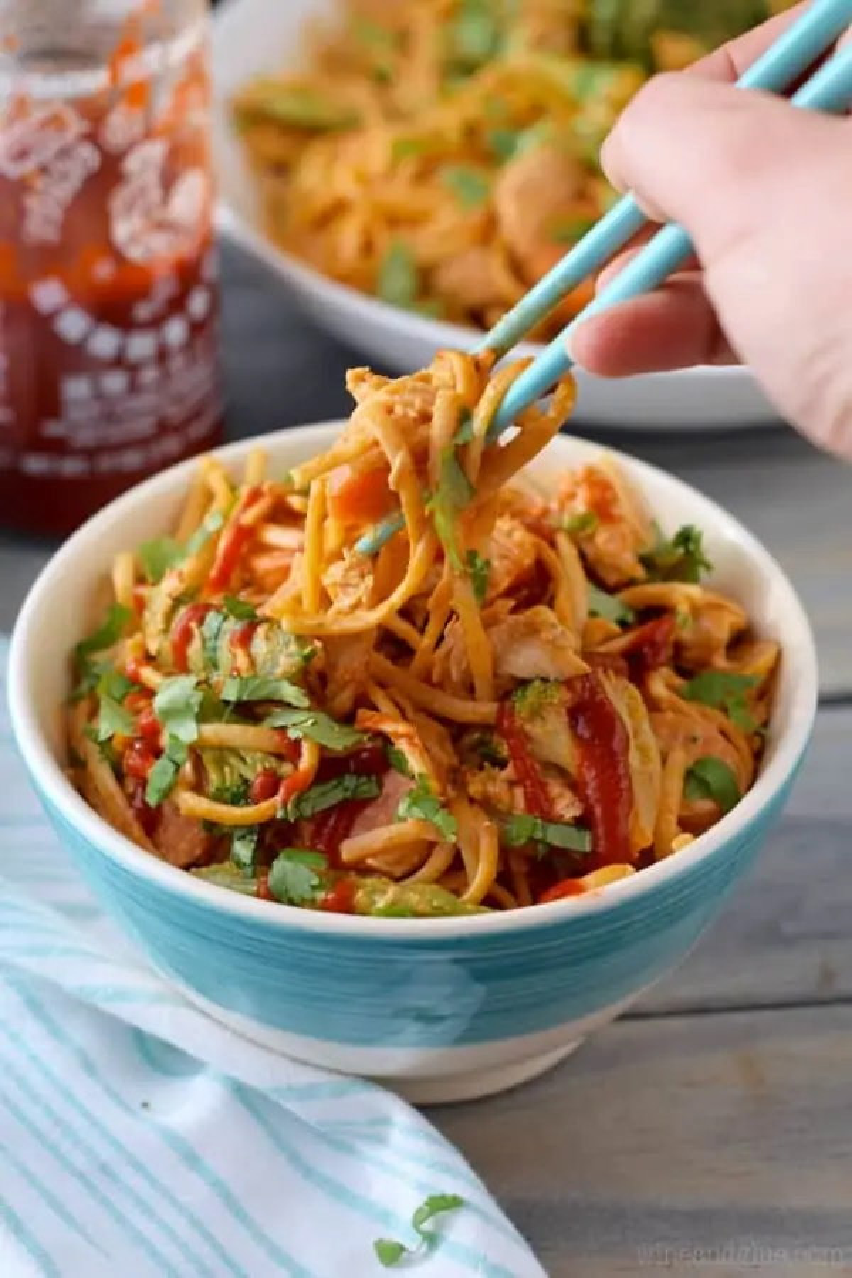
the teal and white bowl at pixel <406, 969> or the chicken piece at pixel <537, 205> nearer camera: teal and white bowl
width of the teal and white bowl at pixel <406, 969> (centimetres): 13
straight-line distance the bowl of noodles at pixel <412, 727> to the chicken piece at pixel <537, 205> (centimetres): 25
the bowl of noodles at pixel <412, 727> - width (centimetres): 15
